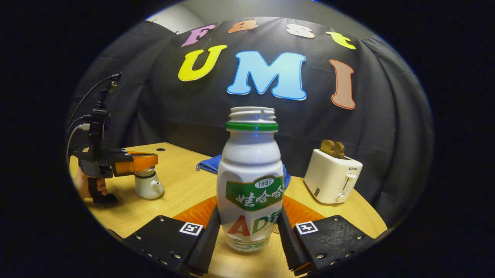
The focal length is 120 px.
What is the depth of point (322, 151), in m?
0.397
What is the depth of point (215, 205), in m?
0.107
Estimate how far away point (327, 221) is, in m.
0.060
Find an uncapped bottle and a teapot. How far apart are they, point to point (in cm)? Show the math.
Uncapped bottle: at (250, 181), depth ~ 7.7 cm
Teapot: at (148, 185), depth ~ 19.4 cm
Gap in the image plane ~ 24.2 cm
Depth gap = 19.4 - 7.7 = 11.7 cm
Total distance = sqrt(gap in the image plane**2 + depth gap**2) = sqrt(24.2**2 + 11.7**2) = 26.9 cm
